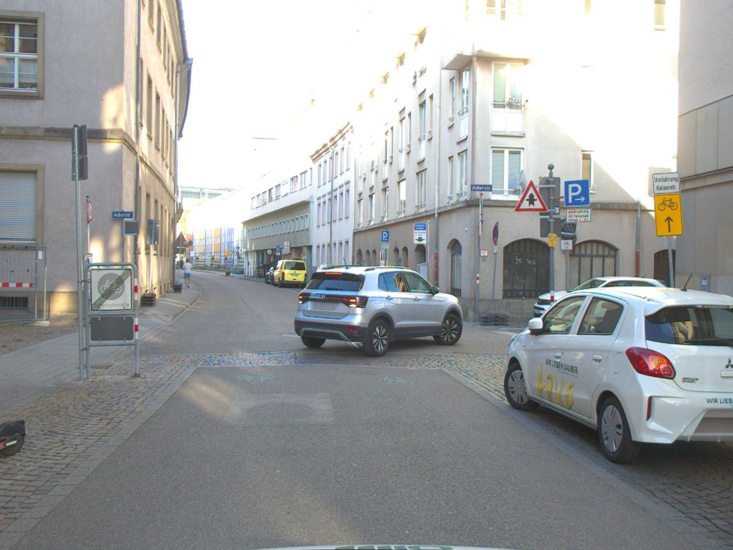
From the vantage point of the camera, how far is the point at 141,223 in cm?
2591

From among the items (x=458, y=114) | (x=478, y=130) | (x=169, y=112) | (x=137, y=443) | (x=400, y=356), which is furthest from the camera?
(x=169, y=112)

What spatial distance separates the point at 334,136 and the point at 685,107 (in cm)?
3932

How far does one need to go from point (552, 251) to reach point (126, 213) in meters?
13.4

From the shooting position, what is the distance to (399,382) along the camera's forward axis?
34.1 feet

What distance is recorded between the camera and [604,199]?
24074 mm

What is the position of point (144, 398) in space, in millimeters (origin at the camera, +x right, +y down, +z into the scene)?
(-2679, 1424, 8881)

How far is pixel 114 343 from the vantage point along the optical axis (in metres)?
15.0

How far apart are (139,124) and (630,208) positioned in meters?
16.2

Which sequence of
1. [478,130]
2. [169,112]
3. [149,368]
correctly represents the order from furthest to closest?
[169,112]
[478,130]
[149,368]

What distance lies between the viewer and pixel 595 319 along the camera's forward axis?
7.33 metres

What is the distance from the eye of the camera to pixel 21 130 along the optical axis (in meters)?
21.3

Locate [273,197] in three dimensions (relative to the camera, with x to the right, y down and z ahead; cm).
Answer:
(-960, -760, 7613)

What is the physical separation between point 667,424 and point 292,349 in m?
8.63

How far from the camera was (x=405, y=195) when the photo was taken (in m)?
32.7

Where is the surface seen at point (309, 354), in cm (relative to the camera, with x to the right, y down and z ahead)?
(-104, 136, 1333)

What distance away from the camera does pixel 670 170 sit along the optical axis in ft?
37.8

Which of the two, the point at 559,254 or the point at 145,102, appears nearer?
the point at 559,254

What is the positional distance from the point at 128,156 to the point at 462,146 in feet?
35.2

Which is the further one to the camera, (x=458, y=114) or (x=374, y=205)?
(x=374, y=205)

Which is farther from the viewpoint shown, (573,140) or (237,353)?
(573,140)

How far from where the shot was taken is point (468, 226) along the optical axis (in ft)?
78.6

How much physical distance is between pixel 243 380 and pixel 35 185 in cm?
1451
